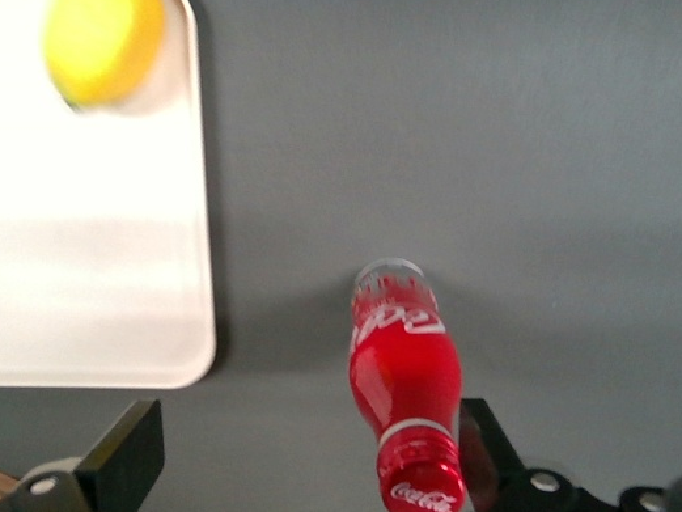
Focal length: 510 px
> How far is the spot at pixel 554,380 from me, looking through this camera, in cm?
Roughly 33.5 cm.
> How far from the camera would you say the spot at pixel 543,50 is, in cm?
Close to 28.6 cm.
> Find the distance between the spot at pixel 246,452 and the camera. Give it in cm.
Its depth is about 35.3 cm.
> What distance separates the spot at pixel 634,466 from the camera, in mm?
Roughly 350 mm from the viewpoint.
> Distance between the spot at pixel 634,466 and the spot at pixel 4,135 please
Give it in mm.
Around 464 mm.
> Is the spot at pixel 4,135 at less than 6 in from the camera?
no
